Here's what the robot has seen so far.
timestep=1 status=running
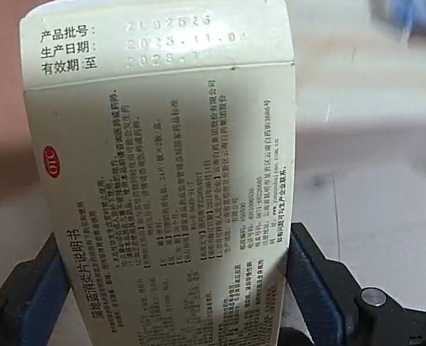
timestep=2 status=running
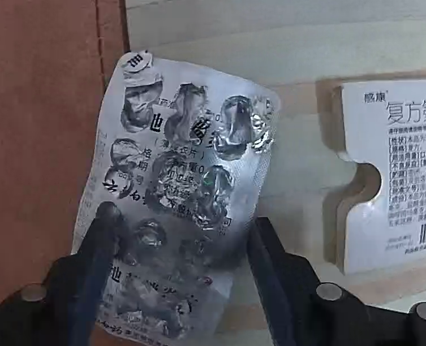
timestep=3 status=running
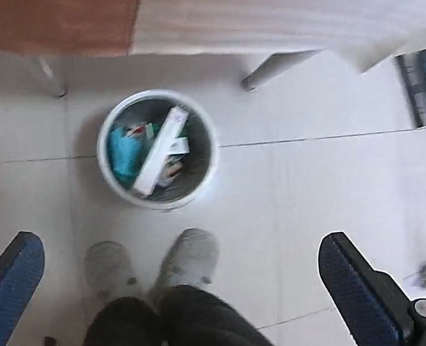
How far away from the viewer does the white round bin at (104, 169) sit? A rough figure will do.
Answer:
67 centimetres from the camera.
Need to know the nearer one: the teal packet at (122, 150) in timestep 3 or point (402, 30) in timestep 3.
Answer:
Point (402, 30) in timestep 3 is in front.
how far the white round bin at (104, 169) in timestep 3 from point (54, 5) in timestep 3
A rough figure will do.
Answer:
That's roughly 42 centimetres.
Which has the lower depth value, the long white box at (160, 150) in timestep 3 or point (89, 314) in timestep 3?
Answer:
The closer one is the long white box at (160, 150) in timestep 3.
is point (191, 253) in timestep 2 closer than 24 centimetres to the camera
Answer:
Yes.
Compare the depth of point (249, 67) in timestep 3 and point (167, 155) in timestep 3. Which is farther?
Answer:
I think point (249, 67) in timestep 3.
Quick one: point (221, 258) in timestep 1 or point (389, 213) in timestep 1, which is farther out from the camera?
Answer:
point (389, 213) in timestep 1
